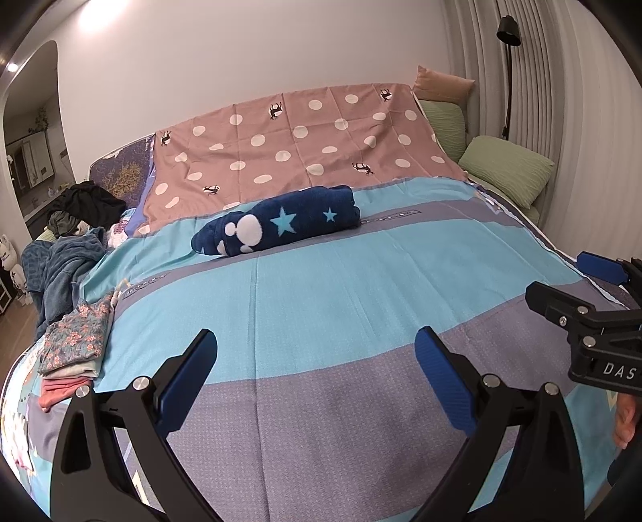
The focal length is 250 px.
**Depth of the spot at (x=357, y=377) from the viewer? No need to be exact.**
238 mm

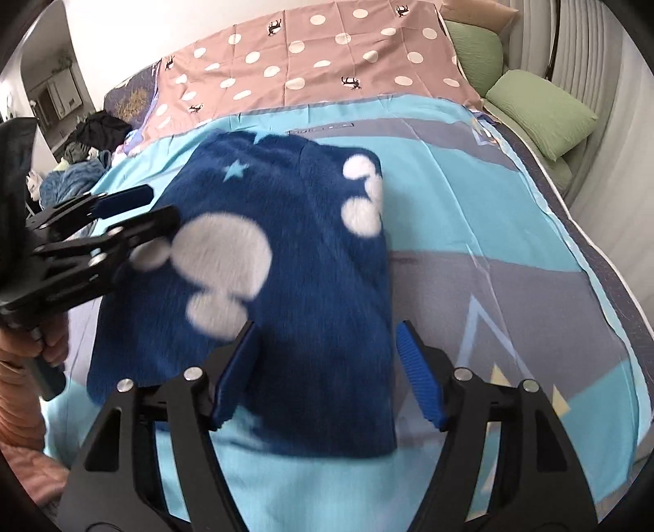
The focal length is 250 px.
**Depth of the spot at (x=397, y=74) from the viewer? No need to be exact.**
719 mm

